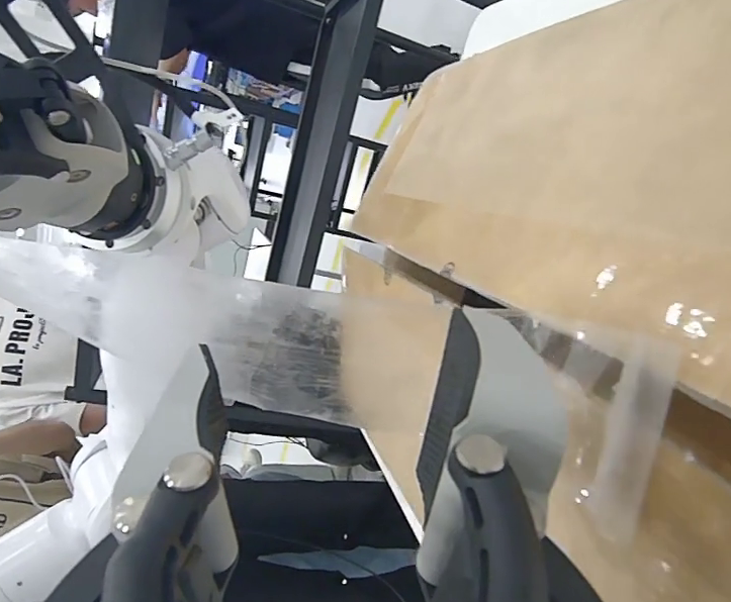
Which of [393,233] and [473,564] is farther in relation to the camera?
[393,233]

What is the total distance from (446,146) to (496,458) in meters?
0.237

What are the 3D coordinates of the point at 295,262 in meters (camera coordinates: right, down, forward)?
(-0.129, -0.054, 0.852)

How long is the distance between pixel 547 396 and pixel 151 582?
0.231 ft

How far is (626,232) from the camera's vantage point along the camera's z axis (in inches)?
5.79

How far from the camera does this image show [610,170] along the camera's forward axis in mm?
164

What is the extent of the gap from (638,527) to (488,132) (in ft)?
0.609

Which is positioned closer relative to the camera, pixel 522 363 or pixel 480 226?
pixel 522 363

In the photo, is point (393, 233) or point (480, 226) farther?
point (393, 233)

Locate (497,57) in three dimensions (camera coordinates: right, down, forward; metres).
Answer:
(0.070, -0.129, 0.268)

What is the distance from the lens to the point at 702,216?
127 mm

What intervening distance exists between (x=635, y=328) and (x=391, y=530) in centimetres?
102.9

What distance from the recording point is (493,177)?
0.745ft

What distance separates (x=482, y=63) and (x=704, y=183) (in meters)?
0.182

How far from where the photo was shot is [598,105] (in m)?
0.183

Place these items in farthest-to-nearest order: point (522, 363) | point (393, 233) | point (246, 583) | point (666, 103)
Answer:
1. point (246, 583)
2. point (393, 233)
3. point (666, 103)
4. point (522, 363)

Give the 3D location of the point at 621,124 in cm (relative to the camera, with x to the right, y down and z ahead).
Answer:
(8.6, -5.8, 16.8)

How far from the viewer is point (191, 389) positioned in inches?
4.04

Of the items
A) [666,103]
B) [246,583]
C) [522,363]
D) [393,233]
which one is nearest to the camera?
[522,363]

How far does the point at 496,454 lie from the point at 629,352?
64 millimetres

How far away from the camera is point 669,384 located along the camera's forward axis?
114 mm

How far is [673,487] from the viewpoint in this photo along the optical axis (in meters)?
0.126

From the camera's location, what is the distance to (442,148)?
0.291m
